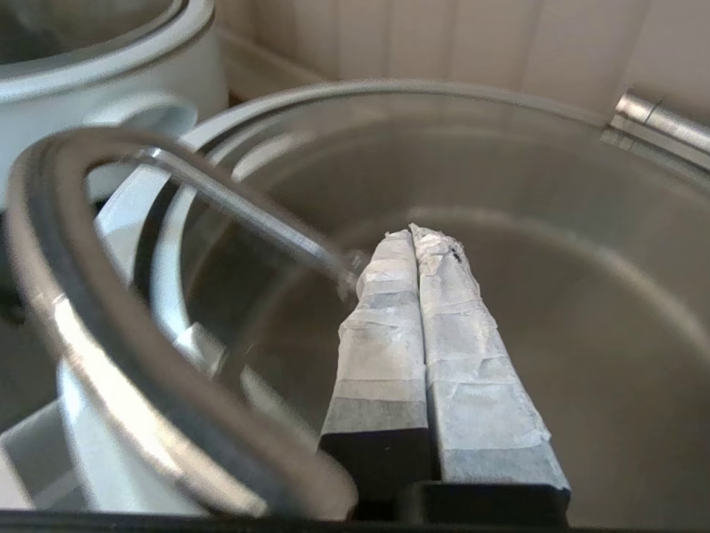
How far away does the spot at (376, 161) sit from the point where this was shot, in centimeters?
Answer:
Around 30.8 cm.
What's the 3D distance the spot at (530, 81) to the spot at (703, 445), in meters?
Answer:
Looks like 0.290 m.
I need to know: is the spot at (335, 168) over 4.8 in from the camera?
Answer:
Yes
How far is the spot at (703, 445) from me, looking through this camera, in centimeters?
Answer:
Somewhere near 22.7 cm.
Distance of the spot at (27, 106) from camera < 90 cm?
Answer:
Yes
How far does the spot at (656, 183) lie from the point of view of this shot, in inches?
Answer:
It's roughly 11.4 in from the lens.
